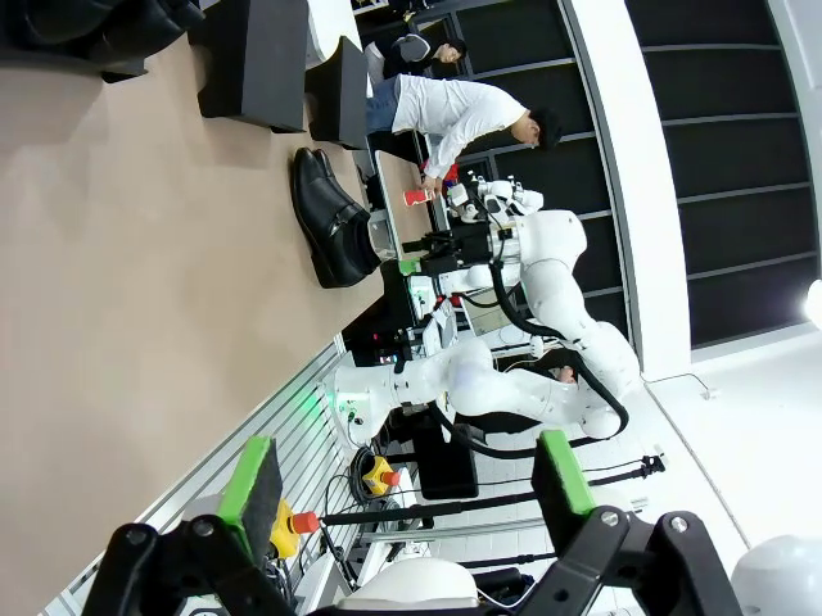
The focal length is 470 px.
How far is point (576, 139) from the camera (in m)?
3.989
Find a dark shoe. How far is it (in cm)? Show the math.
Pixel: (332, 221)
Opposite edges: (310, 151), (355, 283)
Size in the image = sqrt((355 - 310)^2 + (283 - 151)^2) = 139 px
True size: about 26.2 cm
Depth = focal length * true size / size in the image = 470 * 26.2 / 139 = 88.6 cm
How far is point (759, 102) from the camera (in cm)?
321.6
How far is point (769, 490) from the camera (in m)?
2.273
